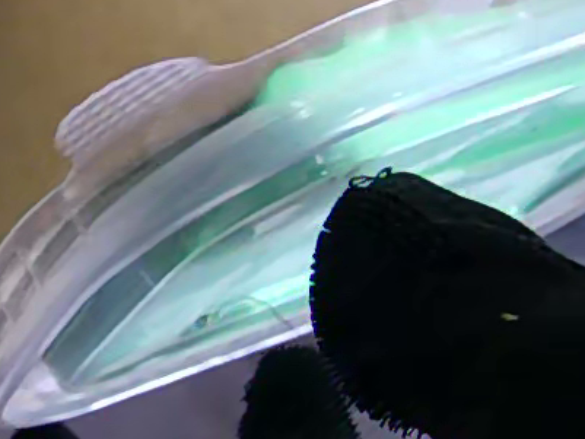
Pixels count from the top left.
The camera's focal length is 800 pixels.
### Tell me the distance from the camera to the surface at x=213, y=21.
Approximately 9.9 cm

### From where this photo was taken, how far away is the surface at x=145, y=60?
Approximately 9.7 cm

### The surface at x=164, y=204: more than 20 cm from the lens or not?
No

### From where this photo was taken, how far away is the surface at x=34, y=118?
Approximately 10.4 cm

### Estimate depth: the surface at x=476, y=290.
Approximately 8.1 cm

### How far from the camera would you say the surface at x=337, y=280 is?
Approximately 9.1 cm

